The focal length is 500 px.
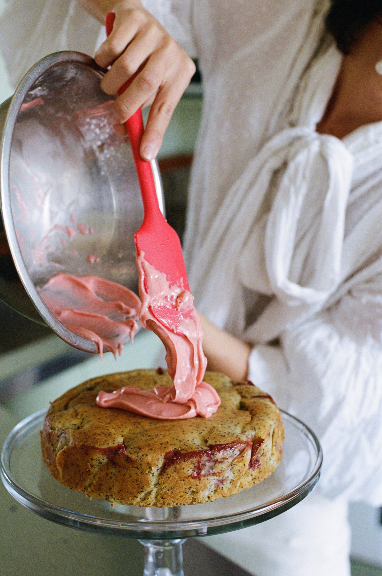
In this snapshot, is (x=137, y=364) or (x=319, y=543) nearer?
(x=319, y=543)

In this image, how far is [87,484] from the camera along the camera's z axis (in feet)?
1.52

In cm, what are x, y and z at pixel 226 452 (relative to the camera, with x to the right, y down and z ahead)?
(3, 15, 47)

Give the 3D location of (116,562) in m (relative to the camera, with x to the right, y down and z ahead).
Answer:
(-0.09, 0.31, 0.58)

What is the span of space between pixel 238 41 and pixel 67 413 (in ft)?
2.21

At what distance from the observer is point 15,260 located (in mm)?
401

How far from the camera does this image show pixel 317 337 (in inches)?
30.8

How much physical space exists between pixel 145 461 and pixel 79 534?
0.21 meters

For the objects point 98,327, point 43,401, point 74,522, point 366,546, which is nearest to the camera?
point 74,522

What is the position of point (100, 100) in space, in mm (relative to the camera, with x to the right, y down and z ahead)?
(-105, -218, 582)

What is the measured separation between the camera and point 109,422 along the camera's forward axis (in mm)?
508

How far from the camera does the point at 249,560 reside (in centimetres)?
91

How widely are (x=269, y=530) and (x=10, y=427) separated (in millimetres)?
483

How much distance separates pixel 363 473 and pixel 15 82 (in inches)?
30.6

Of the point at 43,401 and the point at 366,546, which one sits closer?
the point at 43,401

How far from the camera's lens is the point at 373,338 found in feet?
2.47

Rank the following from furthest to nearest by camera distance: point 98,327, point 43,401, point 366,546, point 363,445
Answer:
point 366,546, point 43,401, point 363,445, point 98,327

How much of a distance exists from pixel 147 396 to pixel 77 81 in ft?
1.15

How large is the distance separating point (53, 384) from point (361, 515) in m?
0.92

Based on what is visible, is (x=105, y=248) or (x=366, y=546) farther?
(x=366, y=546)

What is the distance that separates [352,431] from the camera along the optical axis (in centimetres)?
75

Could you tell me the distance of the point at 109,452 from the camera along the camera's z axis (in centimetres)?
47

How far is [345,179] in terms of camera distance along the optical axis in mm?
748
